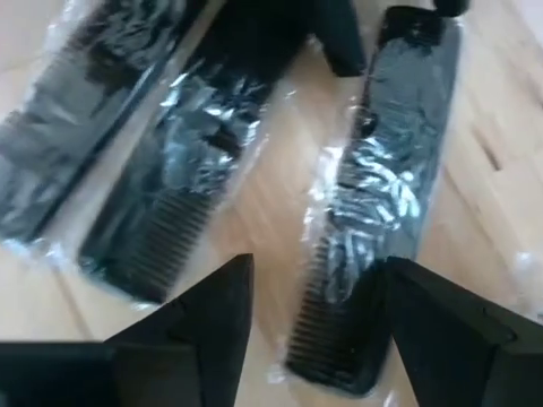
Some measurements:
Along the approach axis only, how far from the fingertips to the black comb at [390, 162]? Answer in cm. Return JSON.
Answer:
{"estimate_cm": 1.8}
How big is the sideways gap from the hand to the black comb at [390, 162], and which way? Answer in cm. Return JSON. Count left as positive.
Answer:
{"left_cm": -2.3}
